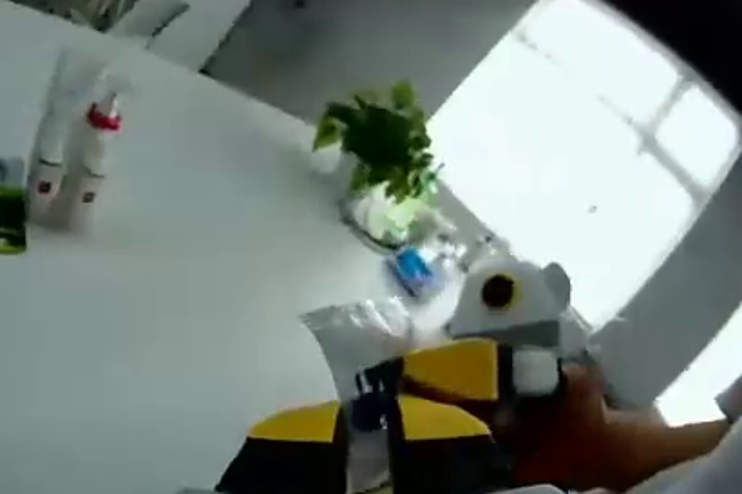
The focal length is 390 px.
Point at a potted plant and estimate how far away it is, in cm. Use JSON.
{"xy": [379, 127], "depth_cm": 107.9}
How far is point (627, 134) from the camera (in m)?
2.02
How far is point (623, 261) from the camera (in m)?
2.00
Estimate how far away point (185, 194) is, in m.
0.56
